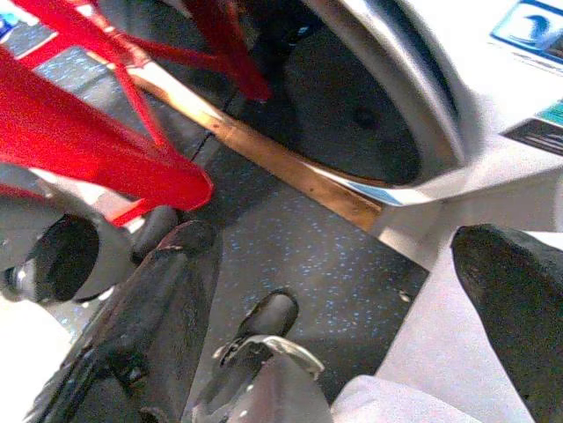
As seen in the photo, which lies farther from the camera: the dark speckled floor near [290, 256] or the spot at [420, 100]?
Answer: The dark speckled floor near [290, 256] is further away.
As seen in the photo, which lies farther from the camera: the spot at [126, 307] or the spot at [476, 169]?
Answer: The spot at [476, 169] is further away.
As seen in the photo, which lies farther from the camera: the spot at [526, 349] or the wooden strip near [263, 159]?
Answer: The wooden strip near [263, 159] is further away.
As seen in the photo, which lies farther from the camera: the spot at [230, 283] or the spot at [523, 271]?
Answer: The spot at [230, 283] is further away.
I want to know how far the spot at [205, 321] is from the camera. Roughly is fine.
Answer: I'd say 9 cm.
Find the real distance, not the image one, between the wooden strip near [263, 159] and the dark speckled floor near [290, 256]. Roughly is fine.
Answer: About 21 cm apart.
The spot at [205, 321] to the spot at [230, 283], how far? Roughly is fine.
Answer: Just about 59 cm.
